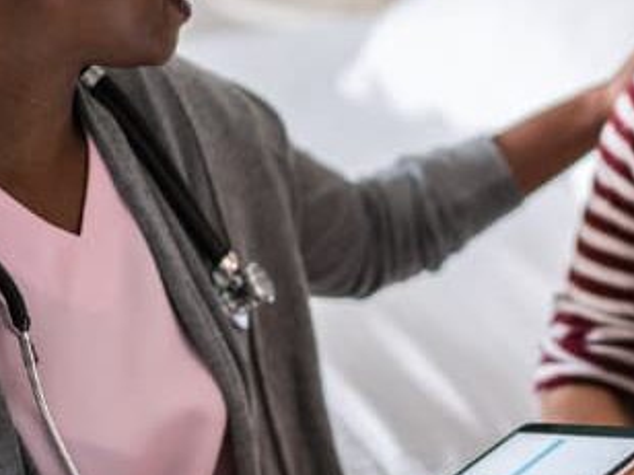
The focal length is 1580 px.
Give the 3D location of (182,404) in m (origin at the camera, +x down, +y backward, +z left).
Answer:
(0.13, -1.22, 0.10)

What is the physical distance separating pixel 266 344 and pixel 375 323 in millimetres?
528

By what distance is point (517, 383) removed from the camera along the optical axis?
1.74 metres

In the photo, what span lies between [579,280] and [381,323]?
461 millimetres

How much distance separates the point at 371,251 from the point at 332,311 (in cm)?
42

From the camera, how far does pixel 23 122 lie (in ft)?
3.81

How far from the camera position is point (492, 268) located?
6.53ft

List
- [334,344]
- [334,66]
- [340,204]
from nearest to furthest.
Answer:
[340,204], [334,344], [334,66]

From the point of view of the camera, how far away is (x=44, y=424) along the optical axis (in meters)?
1.15

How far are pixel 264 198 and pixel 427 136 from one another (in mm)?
932

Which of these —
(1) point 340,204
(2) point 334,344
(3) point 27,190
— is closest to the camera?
(3) point 27,190

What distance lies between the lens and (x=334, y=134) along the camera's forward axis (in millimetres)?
2297

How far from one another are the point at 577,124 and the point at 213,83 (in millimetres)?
392

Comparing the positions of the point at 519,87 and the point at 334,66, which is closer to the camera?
the point at 519,87

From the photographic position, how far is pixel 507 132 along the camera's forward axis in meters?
1.57

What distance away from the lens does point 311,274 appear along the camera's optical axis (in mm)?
1482

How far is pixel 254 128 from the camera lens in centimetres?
138

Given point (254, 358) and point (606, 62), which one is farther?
point (606, 62)

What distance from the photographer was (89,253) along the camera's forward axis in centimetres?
119

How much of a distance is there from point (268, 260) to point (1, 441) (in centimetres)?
34

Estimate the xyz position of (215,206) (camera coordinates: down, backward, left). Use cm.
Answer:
(-3, -131, 8)

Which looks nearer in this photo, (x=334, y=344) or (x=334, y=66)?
(x=334, y=344)

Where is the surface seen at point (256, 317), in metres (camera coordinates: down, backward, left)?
(0.07, -1.32, 0.05)
